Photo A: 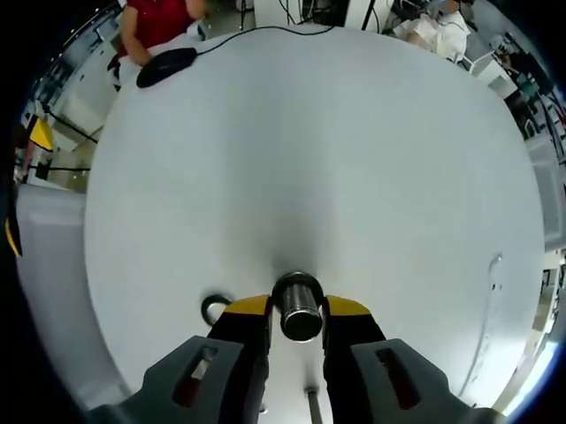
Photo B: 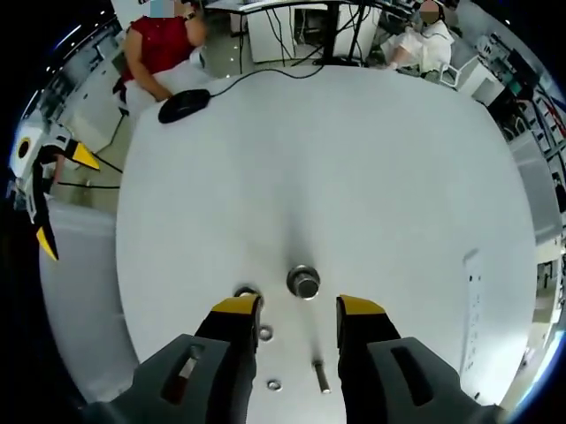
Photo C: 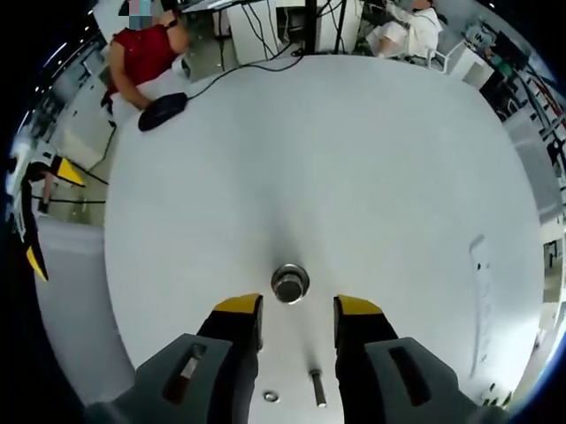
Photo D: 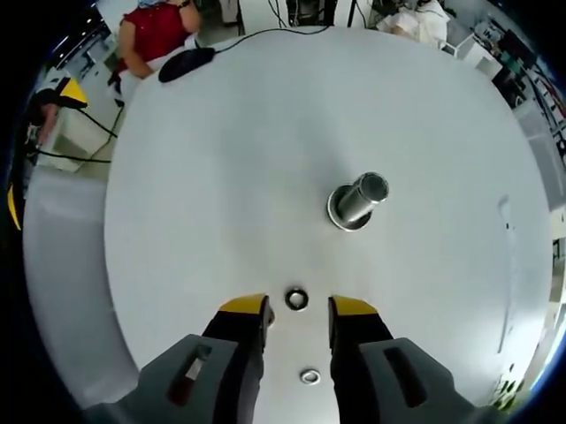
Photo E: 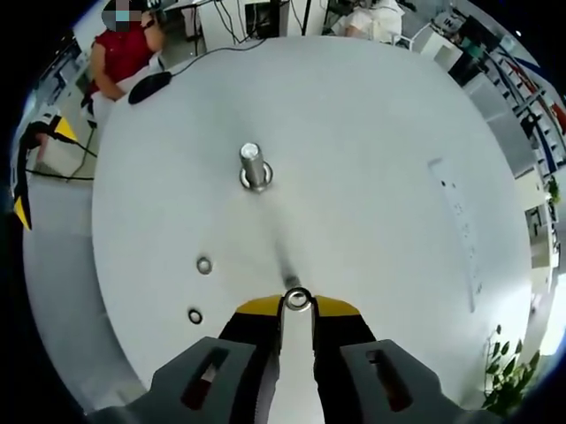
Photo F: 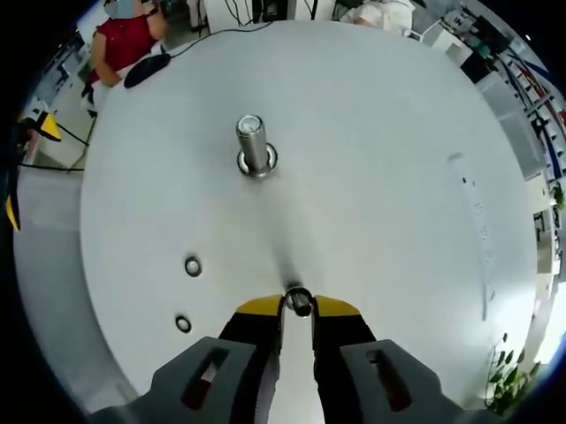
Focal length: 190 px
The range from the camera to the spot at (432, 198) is 0.183m.
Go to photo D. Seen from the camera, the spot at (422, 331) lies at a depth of 0.129m.
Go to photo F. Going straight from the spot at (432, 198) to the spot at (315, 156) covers 0.156m.
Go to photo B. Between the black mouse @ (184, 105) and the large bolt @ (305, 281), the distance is 0.342m.
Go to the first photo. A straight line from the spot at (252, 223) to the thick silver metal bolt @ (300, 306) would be 0.087m long.
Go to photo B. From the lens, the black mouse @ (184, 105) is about 0.256m away.
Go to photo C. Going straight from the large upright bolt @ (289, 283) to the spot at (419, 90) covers 0.453m.
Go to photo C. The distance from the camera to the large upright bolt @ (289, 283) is 0.122m.
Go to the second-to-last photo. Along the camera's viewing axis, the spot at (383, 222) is 0.215m out.
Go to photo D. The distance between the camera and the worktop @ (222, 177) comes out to 0.169m.
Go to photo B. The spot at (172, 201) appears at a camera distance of 0.234m.
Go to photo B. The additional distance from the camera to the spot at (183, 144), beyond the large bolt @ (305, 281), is 0.115m.
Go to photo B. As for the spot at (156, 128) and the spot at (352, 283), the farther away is the spot at (156, 128).
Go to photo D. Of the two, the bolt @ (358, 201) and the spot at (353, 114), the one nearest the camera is the bolt @ (358, 201).
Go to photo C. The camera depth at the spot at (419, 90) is 0.267m.
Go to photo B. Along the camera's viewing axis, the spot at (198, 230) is 0.223m out.
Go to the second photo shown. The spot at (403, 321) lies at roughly 0.190m from the camera.
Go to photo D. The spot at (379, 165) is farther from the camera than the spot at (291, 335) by 0.027m.
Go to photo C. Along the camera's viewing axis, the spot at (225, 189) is 0.214m out.
